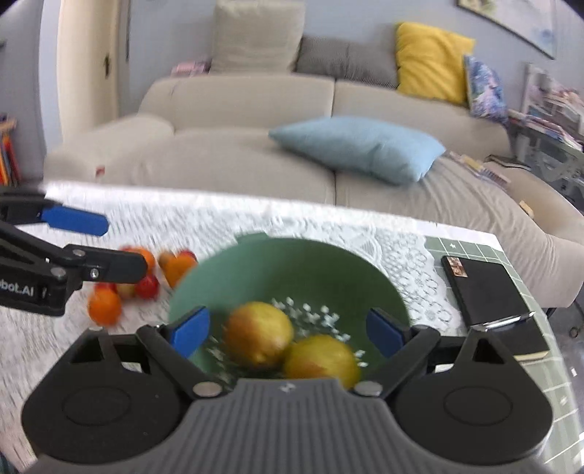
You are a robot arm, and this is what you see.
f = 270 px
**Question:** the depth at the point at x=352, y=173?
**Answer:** The point at x=352, y=173 is at a depth of 0.705 meters.

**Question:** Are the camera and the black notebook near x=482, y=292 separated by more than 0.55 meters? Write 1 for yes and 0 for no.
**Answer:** 0

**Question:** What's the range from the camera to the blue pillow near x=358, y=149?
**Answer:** From the lens, the blue pillow near x=358, y=149 is about 0.644 meters away.

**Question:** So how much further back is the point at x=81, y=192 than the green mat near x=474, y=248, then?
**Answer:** The camera's distance to the point at x=81, y=192 is greater than its distance to the green mat near x=474, y=248 by 0.102 meters.

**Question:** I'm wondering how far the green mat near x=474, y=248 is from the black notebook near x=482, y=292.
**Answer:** A straight line from the black notebook near x=482, y=292 to the green mat near x=474, y=248 would be 0.166 meters long.

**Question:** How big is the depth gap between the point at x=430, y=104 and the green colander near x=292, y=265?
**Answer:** The difference in camera distance, the point at x=430, y=104 minus the green colander near x=292, y=265, is 0.739 meters.

